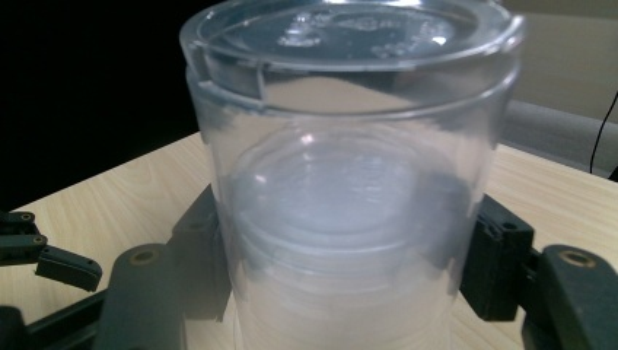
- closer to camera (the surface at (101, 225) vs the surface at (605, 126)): the surface at (101, 225)
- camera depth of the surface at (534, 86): 133.7 centimetres
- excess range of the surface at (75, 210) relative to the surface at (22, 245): 16.0 centimetres
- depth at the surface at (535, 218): 29.2 centimetres
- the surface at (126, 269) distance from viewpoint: 6.2 centimetres
